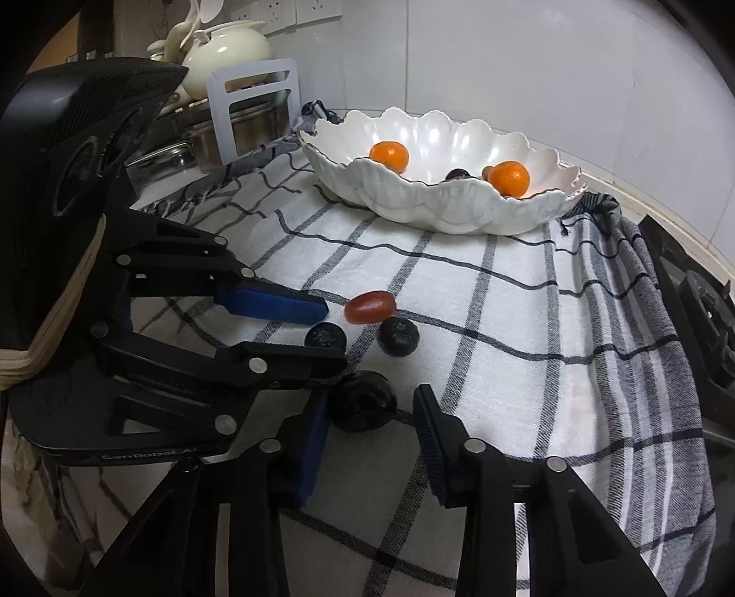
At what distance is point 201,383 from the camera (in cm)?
7.9

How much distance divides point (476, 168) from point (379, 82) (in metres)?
0.215

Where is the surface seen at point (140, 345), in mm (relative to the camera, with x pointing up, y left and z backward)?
(-10, 74, -68)

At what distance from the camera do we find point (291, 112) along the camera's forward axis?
37.9 centimetres

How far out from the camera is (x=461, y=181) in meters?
0.140

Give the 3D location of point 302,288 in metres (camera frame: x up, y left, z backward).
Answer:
(0.018, 0.045, -0.183)

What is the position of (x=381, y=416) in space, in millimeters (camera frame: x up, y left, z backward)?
(-41, -4, -110)

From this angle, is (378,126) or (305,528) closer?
(305,528)

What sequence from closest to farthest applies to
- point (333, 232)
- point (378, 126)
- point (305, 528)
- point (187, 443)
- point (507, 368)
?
point (187, 443)
point (305, 528)
point (507, 368)
point (333, 232)
point (378, 126)

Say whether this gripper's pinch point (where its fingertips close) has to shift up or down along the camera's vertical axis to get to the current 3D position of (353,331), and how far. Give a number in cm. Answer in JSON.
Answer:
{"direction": "up", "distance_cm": 2.8}

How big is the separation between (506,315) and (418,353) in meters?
0.066

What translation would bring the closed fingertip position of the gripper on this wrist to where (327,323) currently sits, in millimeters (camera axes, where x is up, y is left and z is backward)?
(32, 24, -20)

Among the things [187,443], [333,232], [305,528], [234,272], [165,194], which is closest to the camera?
[187,443]

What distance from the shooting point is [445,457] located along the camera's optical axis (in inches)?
2.96

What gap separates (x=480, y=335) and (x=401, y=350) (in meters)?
0.050

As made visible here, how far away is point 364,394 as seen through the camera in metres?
0.110

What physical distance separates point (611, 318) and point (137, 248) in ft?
0.910

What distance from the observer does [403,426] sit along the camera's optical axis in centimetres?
12.3

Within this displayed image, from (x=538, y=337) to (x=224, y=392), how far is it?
0.547ft

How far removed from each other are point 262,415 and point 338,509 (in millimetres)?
58

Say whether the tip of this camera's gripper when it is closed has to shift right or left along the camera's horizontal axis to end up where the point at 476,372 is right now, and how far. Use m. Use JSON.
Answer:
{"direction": "right", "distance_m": 0.054}

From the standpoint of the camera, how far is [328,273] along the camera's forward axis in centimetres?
19.2

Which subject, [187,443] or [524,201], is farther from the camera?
[524,201]

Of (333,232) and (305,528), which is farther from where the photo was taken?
(333,232)

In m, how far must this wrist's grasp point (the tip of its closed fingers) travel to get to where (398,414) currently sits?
0.016

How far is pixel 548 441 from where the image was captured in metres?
0.112

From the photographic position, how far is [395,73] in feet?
1.020
